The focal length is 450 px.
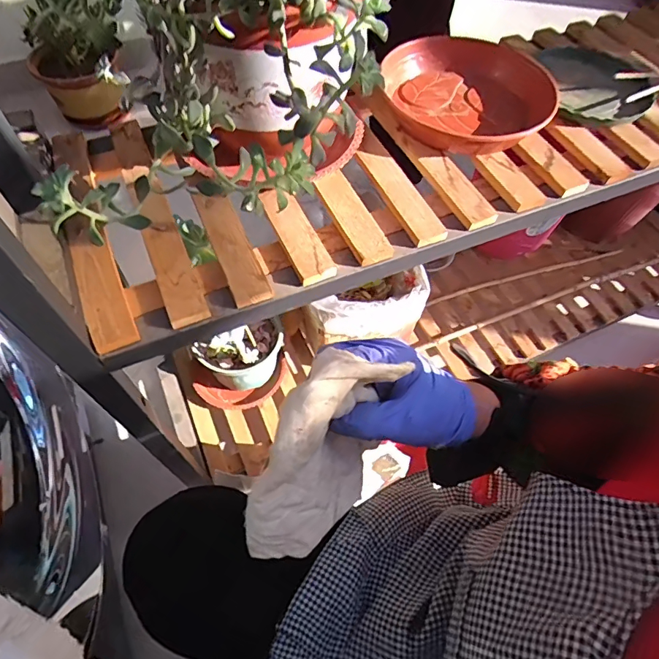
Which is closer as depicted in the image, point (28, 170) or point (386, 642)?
point (28, 170)

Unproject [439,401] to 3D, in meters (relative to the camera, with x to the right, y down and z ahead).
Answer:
(0.079, 0.052, 0.321)

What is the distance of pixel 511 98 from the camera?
48.9cm

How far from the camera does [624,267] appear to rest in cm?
103.2

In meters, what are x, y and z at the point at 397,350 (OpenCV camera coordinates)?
(0.047, 0.015, 0.311)

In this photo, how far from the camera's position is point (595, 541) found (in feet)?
0.798

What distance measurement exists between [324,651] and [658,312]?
114.1 cm

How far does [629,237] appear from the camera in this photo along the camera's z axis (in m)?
1.070

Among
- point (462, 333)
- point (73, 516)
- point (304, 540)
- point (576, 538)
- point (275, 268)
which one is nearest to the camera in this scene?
point (576, 538)

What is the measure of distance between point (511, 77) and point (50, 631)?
0.602 metres

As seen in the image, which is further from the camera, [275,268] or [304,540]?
[275,268]

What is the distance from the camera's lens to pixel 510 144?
427mm

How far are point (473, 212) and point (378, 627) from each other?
371mm

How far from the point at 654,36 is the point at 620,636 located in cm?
69.3

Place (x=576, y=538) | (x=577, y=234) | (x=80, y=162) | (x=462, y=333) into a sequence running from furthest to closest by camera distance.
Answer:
1. (x=577, y=234)
2. (x=462, y=333)
3. (x=80, y=162)
4. (x=576, y=538)

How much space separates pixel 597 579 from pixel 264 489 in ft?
0.614

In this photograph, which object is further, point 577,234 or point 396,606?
point 577,234

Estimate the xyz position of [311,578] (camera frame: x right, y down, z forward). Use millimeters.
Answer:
(-17, 231, 414)

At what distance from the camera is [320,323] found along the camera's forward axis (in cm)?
72.9

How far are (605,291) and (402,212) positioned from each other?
0.820 m

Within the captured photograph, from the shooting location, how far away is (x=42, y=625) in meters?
0.264

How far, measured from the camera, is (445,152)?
0.436 m

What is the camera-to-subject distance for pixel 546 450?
352 millimetres
